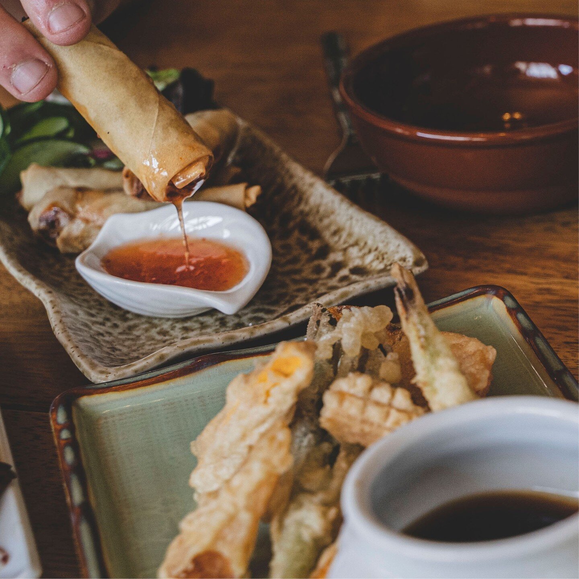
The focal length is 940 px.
How wide does the hand have to open to take the spring roll wrapper at <128, 112>?
1: 61 millimeters 2: 119 millimeters 3: 31 millimeters
3
Could you work out the distance between the white ceramic sauce dish at <170, 227> and the spring roll wrapper at <128, 112>?
1: 322 millimeters 2: 153 millimeters 3: 72 millimeters
3
How far does the white ceramic sauce dish at <170, 227> extend at its longest?
1: 90 millimeters 2: 54 millimeters
1
Before I go further, how long is the spring roll wrapper at <128, 112>?
1: 55 millimeters 2: 181 millimeters 3: 30 millimeters 4: 100 millimeters
4
